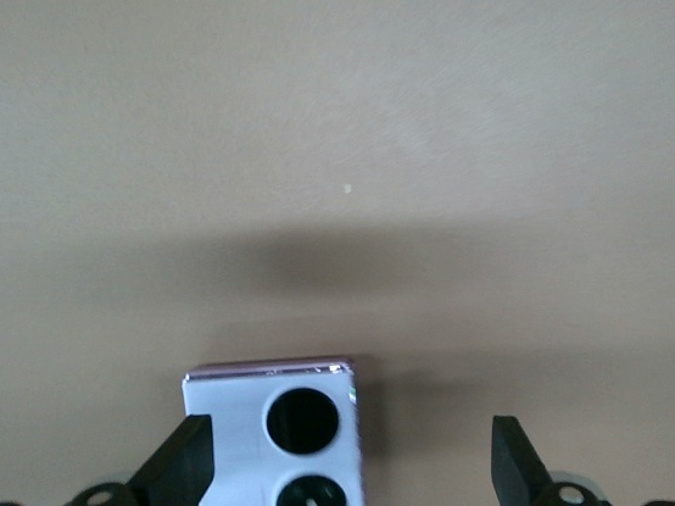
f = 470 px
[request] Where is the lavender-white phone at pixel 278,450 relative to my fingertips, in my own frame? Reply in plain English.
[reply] Relative to the jaws and in their own frame, the lavender-white phone at pixel 278,450 is 3.6 centimetres to the left, 3.0 centimetres down and 4.0 centimetres forward.
